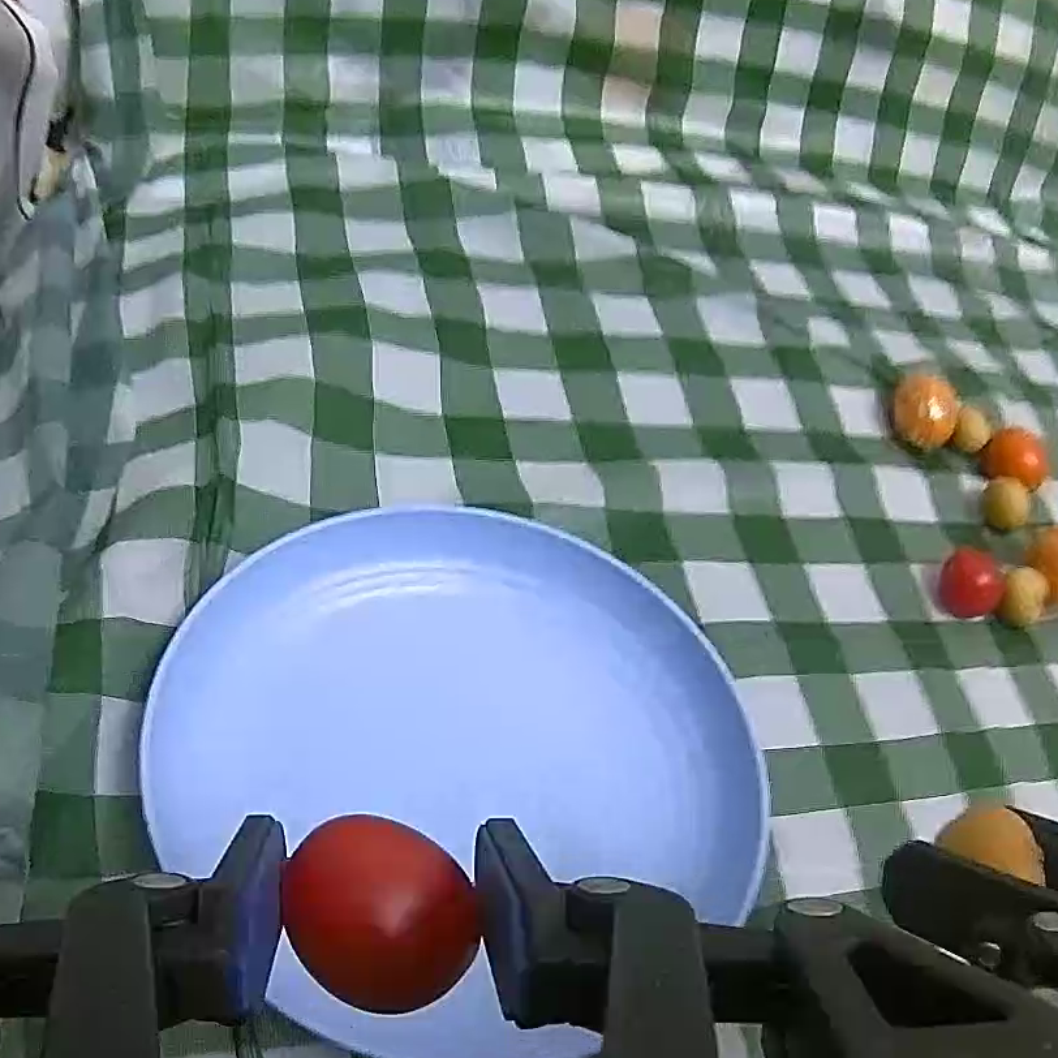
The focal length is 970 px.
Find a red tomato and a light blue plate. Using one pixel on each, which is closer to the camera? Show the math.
Red tomato: pixel (381, 912), depth ≈ 13.1 cm
Light blue plate: pixel (451, 675), depth ≈ 33.3 cm
Compare the depths: 13.1 < 33.3
Closer: red tomato
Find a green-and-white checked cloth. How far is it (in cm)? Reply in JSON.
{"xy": [543, 256], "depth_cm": 49.2}
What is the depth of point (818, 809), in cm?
31.9
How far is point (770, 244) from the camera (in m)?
0.537
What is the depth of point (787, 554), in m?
0.397
